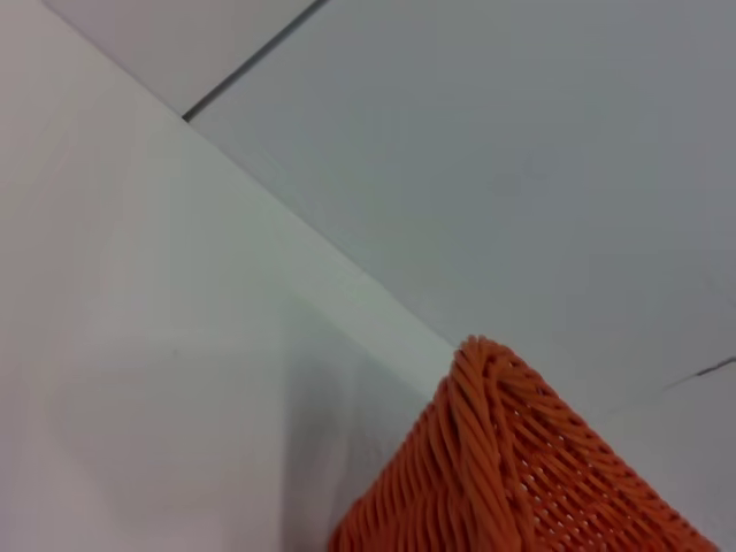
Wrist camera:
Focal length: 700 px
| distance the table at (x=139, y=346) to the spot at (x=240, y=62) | 14.7 cm. |
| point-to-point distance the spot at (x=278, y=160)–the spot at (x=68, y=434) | 19.7 cm. |
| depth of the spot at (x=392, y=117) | 35.0 cm. |
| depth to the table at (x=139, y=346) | 25.2 cm. |
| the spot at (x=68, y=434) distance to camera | 20.9 cm. |
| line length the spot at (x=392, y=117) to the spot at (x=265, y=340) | 12.8 cm. |
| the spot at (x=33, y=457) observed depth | 19.7 cm. |
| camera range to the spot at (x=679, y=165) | 36.7 cm. |
